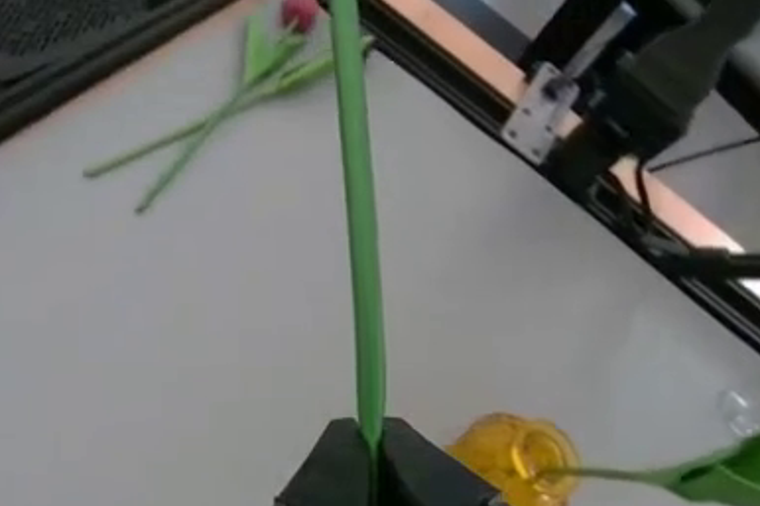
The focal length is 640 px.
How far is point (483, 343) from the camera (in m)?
0.514
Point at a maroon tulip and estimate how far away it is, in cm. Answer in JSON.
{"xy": [300, 18], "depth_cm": 60.2}
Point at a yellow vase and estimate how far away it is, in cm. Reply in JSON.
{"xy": [510, 447], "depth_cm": 35.2}
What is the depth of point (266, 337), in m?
0.437
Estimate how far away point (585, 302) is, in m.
0.588
